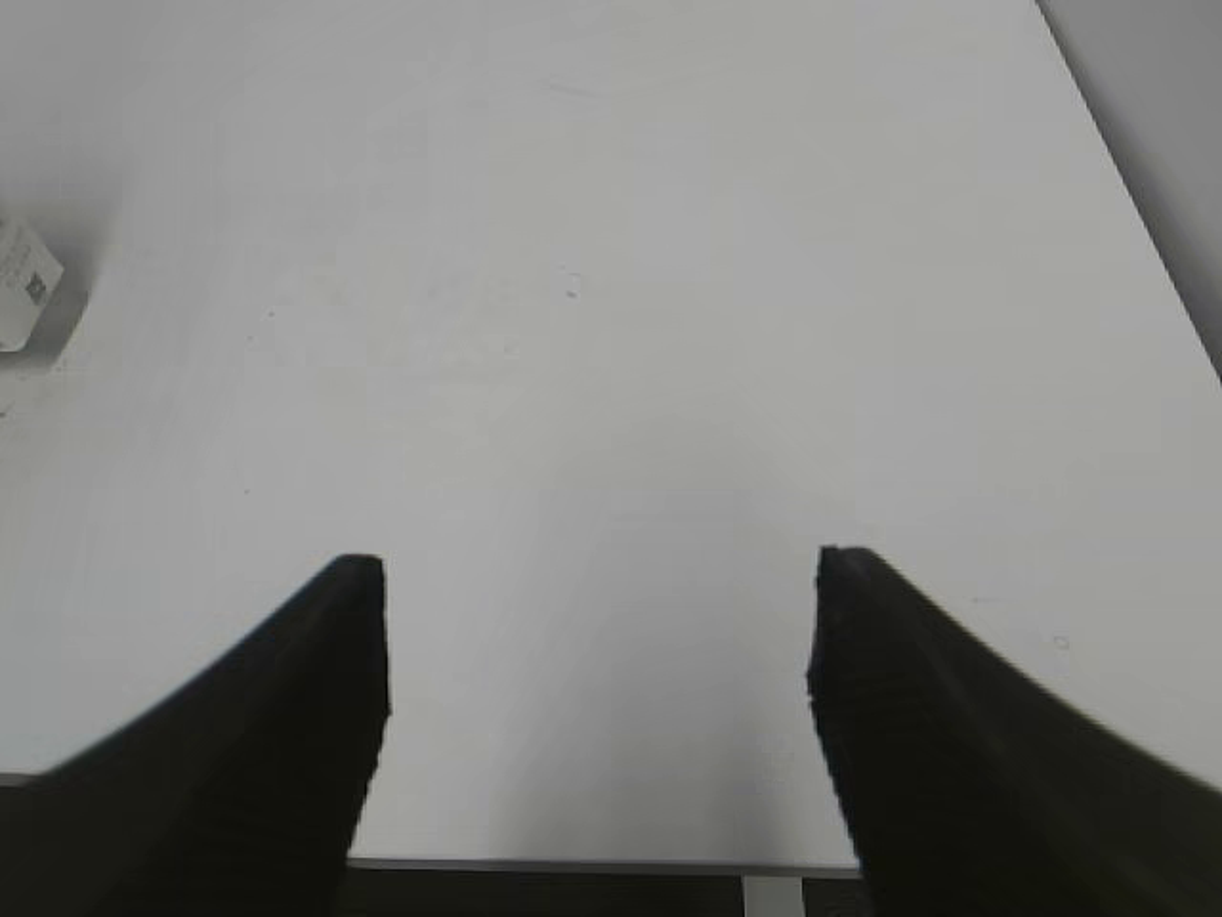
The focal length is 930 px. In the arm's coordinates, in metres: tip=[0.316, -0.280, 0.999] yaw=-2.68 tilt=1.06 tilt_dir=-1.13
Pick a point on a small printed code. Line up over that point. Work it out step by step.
Small printed code: at (33, 287)
Going straight down, the gripper lands: below the picture
Offset right in the picture ≈ -0.242 m
Offset up in the picture ≈ 0.254 m
Picture right, in the arm's axes = (cos(yaw), sin(yaw)) = (cos(-2.68), sin(-2.68)) = (-0.895, -0.445)
Picture up, in the arm's axes = (-sin(yaw), cos(yaw)) = (0.445, -0.895)
Move = offset right × picture right + offset up × picture up = -0.242 × (-0.895, -0.445) + 0.254 × (0.445, -0.895) = (0.330, -0.120) m
New position = tip + move = (0.316, -0.280) + (0.330, -0.120) = (0.646, -0.400) m
Distance to move = √(0.330² + (-0.120)²) = 0.351 m
Lined up to begin with (within 0.02 m)? 0.351 ≥ 0.02, so no
